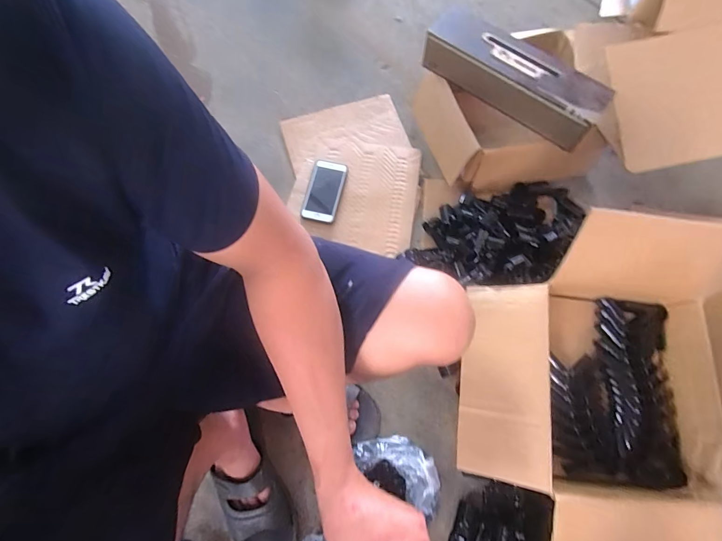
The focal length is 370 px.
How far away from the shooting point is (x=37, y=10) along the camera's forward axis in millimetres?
170

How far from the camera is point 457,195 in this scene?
88.0 centimetres

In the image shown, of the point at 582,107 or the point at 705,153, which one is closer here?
the point at 582,107

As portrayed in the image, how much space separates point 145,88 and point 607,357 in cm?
76.3

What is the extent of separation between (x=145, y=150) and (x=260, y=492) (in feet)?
1.992

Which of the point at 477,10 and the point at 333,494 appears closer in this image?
the point at 333,494

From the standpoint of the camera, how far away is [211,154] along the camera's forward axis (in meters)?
0.262

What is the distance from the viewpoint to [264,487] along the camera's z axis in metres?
0.632

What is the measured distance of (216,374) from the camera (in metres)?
0.472

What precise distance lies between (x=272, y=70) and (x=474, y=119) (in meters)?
0.593

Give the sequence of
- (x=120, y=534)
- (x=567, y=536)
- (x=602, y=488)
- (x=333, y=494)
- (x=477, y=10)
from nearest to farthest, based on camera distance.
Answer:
(x=333, y=494), (x=120, y=534), (x=567, y=536), (x=602, y=488), (x=477, y=10)

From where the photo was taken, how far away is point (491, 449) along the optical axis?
57.8cm

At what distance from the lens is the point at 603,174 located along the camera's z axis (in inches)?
37.16

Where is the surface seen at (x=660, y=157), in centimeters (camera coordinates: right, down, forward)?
(63.5, -24.0, 78.7)

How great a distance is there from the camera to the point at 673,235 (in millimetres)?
529

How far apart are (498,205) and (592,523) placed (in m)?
0.598

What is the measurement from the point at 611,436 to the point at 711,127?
26.95 inches

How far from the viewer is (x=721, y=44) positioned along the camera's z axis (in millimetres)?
775

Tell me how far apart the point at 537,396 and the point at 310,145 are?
75.5cm

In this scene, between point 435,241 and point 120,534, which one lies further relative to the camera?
point 435,241

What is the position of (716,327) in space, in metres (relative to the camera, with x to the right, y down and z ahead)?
(0.531, 0.085, 0.555)

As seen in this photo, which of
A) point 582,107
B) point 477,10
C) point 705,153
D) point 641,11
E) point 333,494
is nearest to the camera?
point 333,494

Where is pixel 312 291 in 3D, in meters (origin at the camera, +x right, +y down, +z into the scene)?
(-0.050, 0.021, 0.374)
